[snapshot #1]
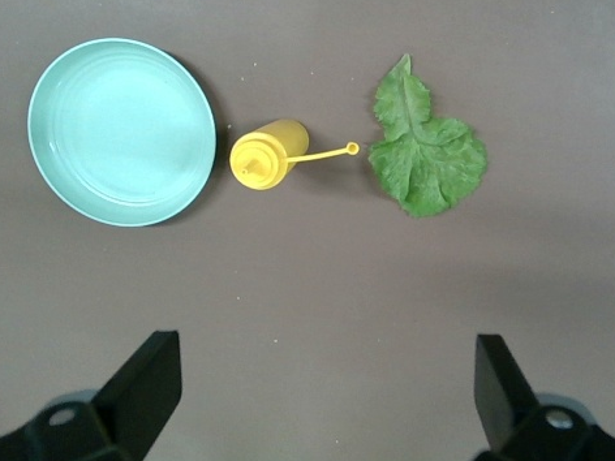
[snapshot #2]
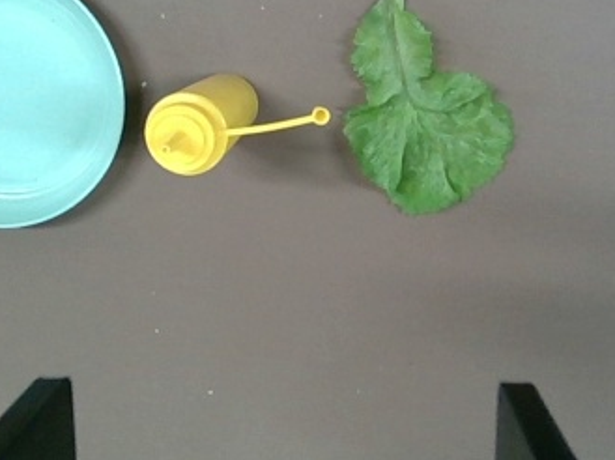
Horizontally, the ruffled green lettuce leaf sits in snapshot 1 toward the right.
